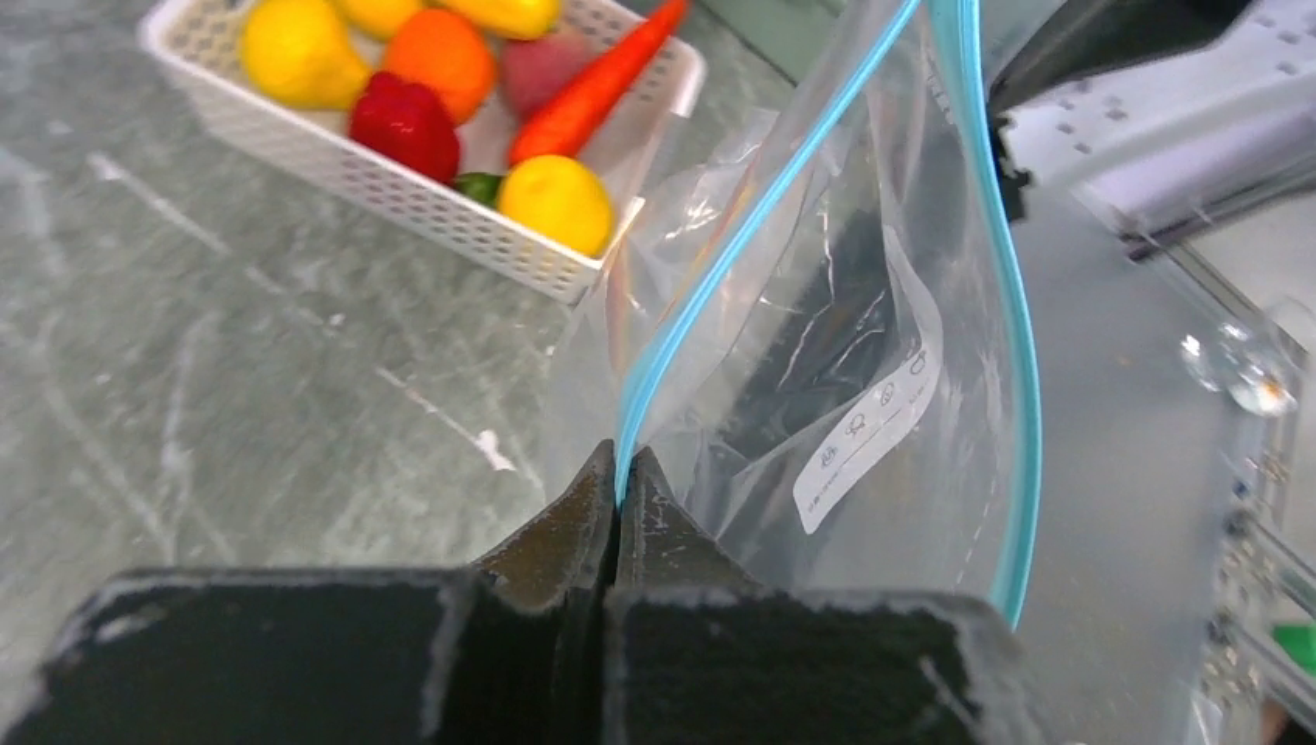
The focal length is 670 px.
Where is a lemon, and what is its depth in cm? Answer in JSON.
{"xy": [550, 194], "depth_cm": 42.7}
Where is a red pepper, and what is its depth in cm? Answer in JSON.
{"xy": [399, 124], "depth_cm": 39.9}
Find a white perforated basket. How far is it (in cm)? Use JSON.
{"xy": [394, 190], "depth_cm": 41.7}
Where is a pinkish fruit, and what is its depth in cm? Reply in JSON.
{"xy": [545, 61], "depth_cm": 47.5}
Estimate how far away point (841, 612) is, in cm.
3.3
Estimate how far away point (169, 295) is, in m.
0.406
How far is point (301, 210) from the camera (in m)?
0.449
